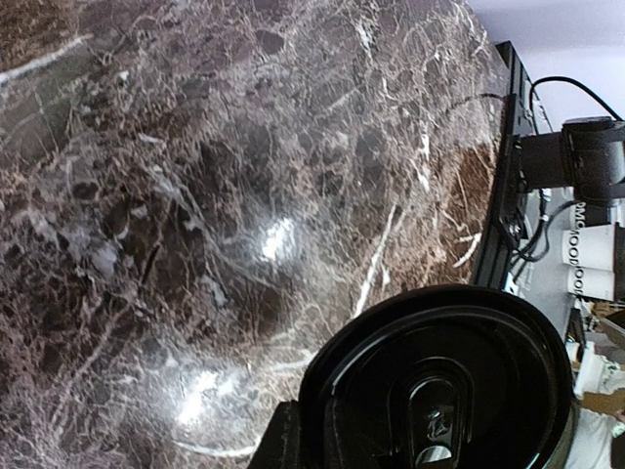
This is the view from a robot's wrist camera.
How far back from the lens is the point at [291, 395] (centimeters)?
16.5 cm

How far back from the lens is the point at [67, 58] (centimeters)?
10.2 cm

How far back from the lens is the point at [490, 209] (centimeters)?
29.4 cm

How far back from the lens is the point at [431, 379] (centimeters)?
9.6 cm

How far back from the lens is the point at [420, 268] (centimeters)?
22.4 cm

How far back from the lens is the point at [272, 278] (centimeters)?
15.9 cm

Estimate the distance that separates the point at [67, 58] and the point at [490, 209]. Measure in centimeters.
34.5 cm

